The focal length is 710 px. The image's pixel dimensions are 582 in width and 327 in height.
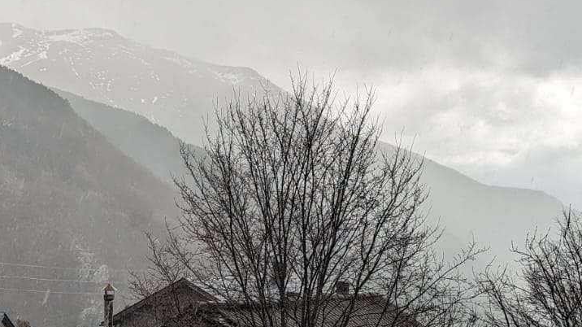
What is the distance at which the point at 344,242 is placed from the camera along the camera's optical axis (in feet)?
40.6

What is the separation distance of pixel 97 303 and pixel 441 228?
67.8 meters

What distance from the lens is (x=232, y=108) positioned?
13911 millimetres

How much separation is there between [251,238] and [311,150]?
1.84 meters

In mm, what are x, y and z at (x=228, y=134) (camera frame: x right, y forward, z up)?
(-1227, 13759, 552)

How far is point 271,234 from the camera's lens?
1192cm

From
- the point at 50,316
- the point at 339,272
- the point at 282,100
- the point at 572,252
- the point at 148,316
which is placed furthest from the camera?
the point at 50,316

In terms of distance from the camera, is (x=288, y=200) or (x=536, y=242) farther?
(x=536, y=242)

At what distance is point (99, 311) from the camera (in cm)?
7410

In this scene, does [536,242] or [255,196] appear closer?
[255,196]

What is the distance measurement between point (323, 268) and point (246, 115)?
3.94m

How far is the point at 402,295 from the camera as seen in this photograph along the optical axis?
12.9 m

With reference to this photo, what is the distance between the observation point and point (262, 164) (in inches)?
503

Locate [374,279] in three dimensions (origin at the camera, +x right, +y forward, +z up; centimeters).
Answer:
(149, 1321, -213)

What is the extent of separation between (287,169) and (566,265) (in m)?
8.22

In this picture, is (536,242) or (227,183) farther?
(536,242)

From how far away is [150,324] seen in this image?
22779 millimetres

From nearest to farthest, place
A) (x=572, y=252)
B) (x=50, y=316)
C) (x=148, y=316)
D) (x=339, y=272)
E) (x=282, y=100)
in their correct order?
(x=339, y=272), (x=282, y=100), (x=572, y=252), (x=148, y=316), (x=50, y=316)

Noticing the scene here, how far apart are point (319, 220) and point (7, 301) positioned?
6947cm

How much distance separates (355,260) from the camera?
12.4 meters

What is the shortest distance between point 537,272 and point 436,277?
22.0 feet

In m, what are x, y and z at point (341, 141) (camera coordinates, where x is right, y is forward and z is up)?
(0.86, 12.68, 0.38)

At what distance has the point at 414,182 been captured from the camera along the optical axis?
1320 cm
